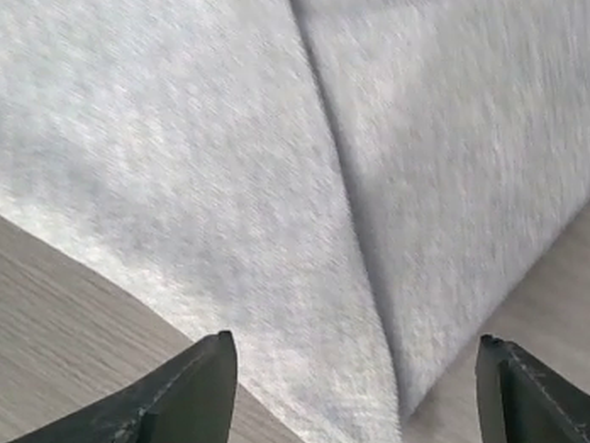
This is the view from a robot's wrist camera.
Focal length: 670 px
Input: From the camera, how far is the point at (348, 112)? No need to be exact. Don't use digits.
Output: two hundred twenty-one millimetres
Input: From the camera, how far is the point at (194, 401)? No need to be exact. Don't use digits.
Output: one hundred eighteen millimetres
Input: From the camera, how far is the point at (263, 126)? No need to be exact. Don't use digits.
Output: two hundred thirty-four millimetres
